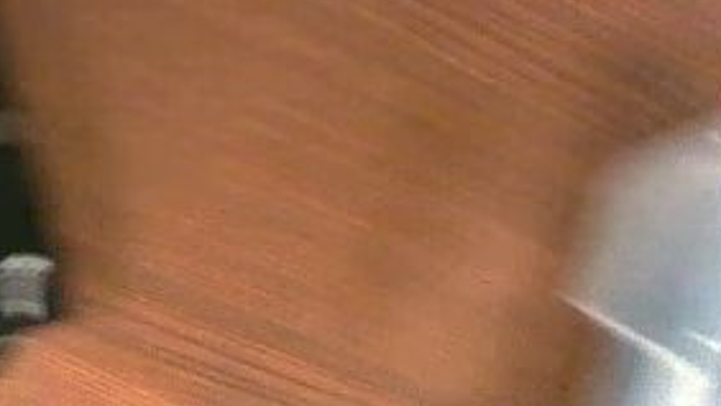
The depth of point (x=658, y=70) is 38 cm.
Relative to the camera, point (x=607, y=52) sits at a depth of 38 cm.
The depth at point (x=456, y=75) is 37 cm.
